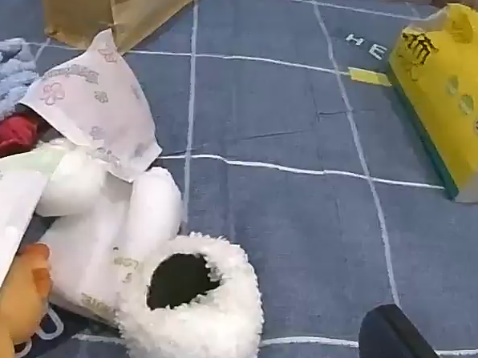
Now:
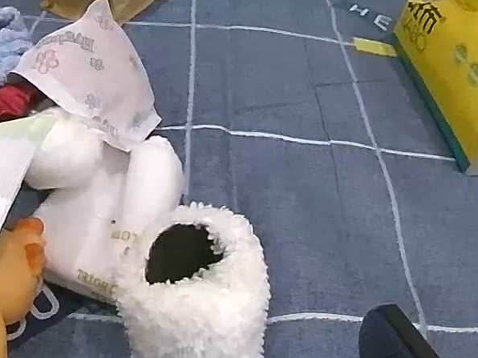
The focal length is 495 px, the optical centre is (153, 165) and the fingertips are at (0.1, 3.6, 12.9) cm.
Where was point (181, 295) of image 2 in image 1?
[180, 319]
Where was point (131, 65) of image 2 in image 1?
[133, 96]
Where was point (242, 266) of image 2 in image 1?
[237, 293]
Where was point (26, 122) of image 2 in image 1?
[37, 155]
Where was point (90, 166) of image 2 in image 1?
[94, 194]
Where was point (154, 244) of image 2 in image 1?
[155, 272]
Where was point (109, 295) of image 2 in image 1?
[112, 318]
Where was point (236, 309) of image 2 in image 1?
[232, 332]
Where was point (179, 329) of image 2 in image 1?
[178, 351]
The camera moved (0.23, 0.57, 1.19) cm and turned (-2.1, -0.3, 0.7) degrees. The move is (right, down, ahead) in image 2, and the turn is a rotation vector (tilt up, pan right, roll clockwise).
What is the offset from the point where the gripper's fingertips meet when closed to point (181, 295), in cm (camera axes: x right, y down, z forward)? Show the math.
Match in image 1: (180, 319)
Lens distortion: small
Corrected for the turn = (180, 319) rotated by (2.1, 0.3, -0.7) degrees = (184, 299)
Parallax in y = 299 − 295 = 4 px, too small to triangulate
Depth ≈ 17.0 cm
Right of the camera = (x − centre x) × depth / focal length = (181 − 153) × 17.0 / 495 = 1.0 cm
Down from the camera = (y − centre y) × depth / focal length = (295 − 165) × 17.0 / 495 = 4.5 cm
Offset = (right, down, depth) − fingertips = (1.0, 4.5, 17.0) − (0.1, 3.6, 12.9) = (0.9, 0.9, 4.1) cm
Between the fingers? no
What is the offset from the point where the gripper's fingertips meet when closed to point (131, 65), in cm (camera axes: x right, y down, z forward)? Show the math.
Match in image 1: (133, 96)
Lens distortion: too large to triangulate
Depth ≈ 26.9 cm
Right of the camera = (x − centre x) × depth / focal length = (131 − 153) × 26.9 / 495 = -1.2 cm
Down from the camera = (y − centre y) × depth / focal length = (65 − 165) × 26.9 / 495 = -5.4 cm
Offset = (right, down, depth) − fingertips = (-1.2, -5.4, 26.9) − (0.1, 3.6, 12.9) = (-1.3, -9.0, 14.0) cm
Between the fingers? no
